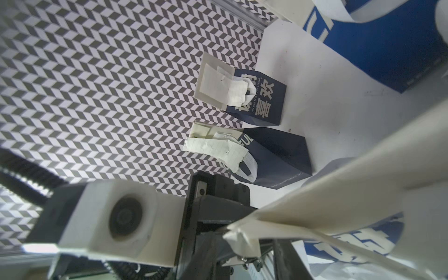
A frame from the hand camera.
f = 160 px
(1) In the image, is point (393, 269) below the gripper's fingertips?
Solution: Yes.
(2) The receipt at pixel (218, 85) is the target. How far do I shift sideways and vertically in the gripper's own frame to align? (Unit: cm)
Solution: The sideways and vertical offset from the gripper's axis to the receipt at pixel (218, 85) is 4.6 cm to the left and 3.7 cm up.
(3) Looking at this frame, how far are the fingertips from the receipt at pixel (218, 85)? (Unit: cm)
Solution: The fingertips are 37.1 cm from the receipt at pixel (218, 85).
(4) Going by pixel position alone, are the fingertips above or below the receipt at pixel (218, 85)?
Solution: In the picture, the fingertips are below the receipt at pixel (218, 85).
